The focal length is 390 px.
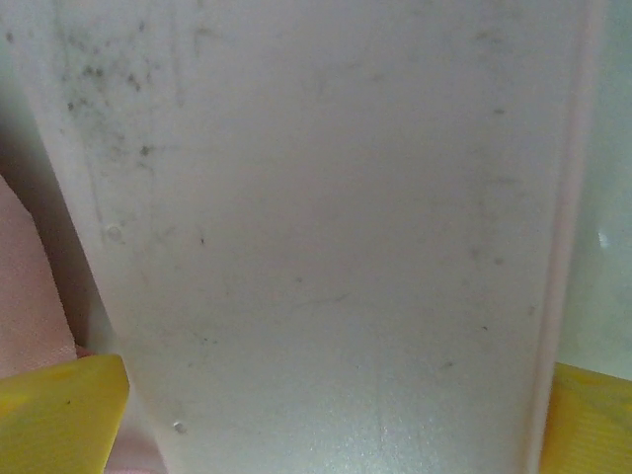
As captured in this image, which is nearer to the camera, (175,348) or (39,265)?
(175,348)

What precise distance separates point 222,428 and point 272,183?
0.063 metres

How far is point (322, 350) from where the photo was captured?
0.083 m

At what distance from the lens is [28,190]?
4.26 inches

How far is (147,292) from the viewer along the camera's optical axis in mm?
83

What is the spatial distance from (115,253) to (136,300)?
12mm

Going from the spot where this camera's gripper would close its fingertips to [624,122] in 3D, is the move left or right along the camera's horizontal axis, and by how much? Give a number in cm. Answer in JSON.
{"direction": "right", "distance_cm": 5.9}

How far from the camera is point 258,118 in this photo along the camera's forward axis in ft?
0.223

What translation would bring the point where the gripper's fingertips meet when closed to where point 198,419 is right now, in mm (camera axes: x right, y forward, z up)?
(-30, 0, -11)

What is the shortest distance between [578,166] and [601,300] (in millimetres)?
34

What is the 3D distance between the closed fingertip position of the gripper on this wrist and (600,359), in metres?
0.069

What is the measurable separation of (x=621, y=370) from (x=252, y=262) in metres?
0.094

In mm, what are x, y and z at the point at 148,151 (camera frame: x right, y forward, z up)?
(-31, 72, 16)

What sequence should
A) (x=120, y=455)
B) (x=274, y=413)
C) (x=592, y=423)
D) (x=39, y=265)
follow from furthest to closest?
(x=120, y=455)
(x=39, y=265)
(x=274, y=413)
(x=592, y=423)

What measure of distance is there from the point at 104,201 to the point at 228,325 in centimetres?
3.6

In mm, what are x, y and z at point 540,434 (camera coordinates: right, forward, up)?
(50, 83, -43)

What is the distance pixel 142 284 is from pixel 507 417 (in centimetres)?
8.5

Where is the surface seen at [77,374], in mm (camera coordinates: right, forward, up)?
(-49, 80, -29)

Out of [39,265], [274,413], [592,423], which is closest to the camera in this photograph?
[592,423]

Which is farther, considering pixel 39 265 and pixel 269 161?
pixel 39 265

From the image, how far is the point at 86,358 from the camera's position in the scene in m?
0.087

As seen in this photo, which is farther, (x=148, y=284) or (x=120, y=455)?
(x=120, y=455)

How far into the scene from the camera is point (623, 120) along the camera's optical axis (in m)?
0.075

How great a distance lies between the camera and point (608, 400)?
0.070m

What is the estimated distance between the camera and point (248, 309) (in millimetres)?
82

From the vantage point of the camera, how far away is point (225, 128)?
0.069m

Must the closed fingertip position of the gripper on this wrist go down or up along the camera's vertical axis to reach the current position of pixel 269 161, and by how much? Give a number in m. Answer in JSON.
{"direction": "up", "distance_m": 0.048}
